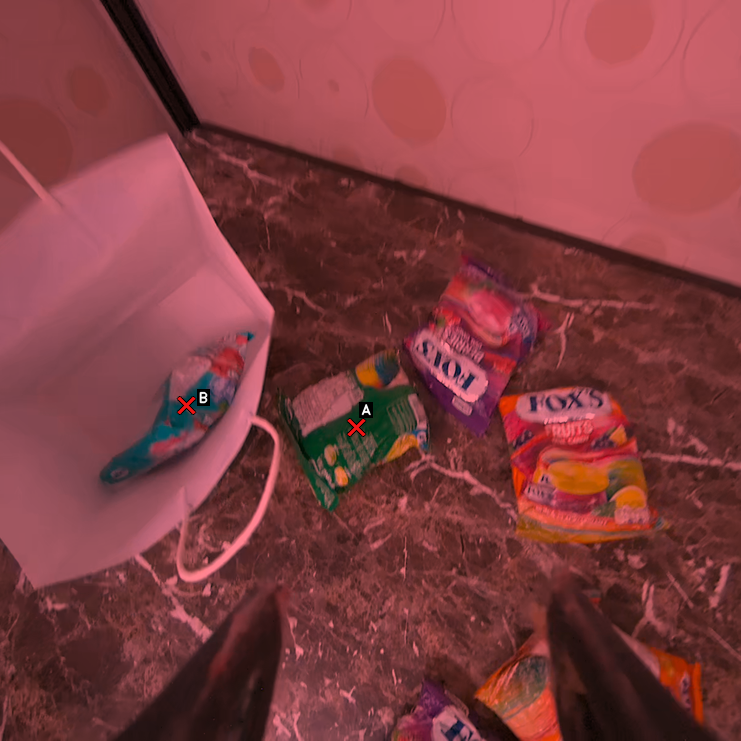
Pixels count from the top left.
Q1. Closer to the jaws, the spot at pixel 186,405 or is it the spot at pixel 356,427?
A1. the spot at pixel 186,405

